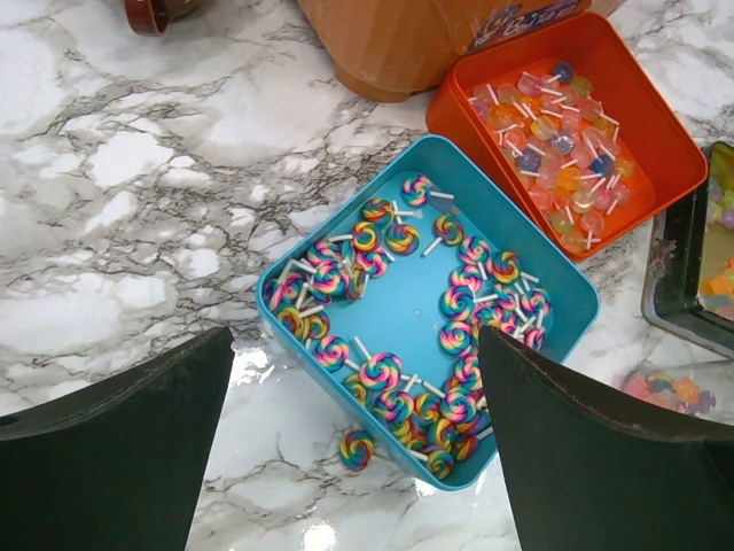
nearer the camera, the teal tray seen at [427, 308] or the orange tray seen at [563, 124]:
The teal tray.
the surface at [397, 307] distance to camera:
347 mm.
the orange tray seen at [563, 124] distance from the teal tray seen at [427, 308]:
231 mm.
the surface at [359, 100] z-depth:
389 mm.
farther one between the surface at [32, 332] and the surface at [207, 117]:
The surface at [207, 117].
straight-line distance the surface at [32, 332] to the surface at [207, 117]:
197 mm.
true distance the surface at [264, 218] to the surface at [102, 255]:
114 mm.
